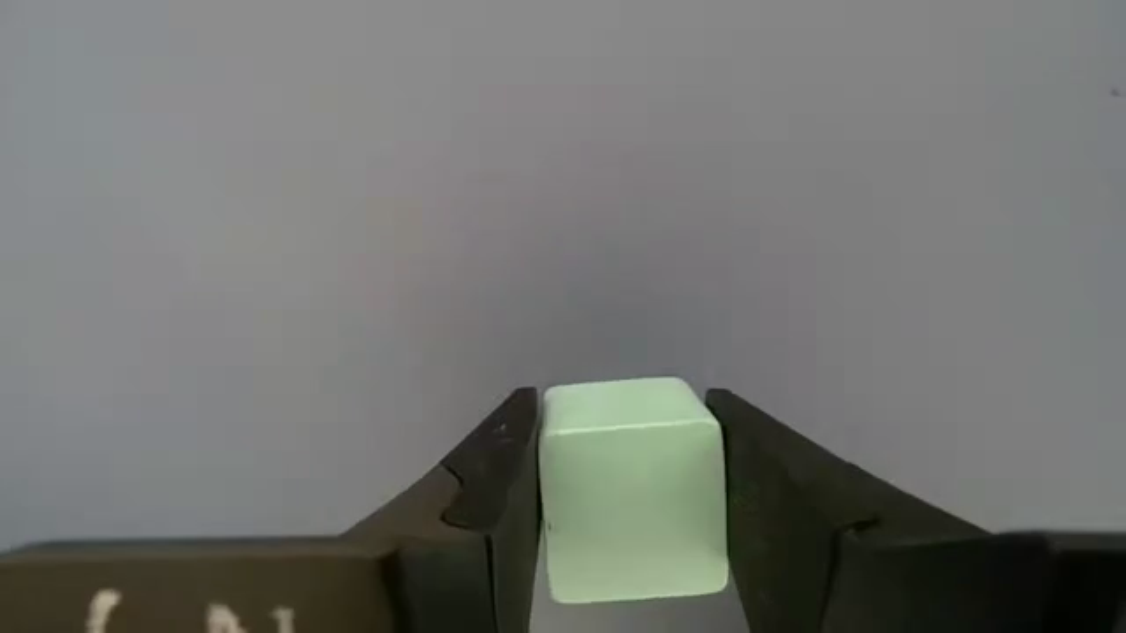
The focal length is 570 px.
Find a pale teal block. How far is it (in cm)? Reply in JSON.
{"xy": [630, 440], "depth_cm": 8.7}
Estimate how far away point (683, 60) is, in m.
0.099
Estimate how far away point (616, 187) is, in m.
0.102
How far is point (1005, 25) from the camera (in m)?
0.098
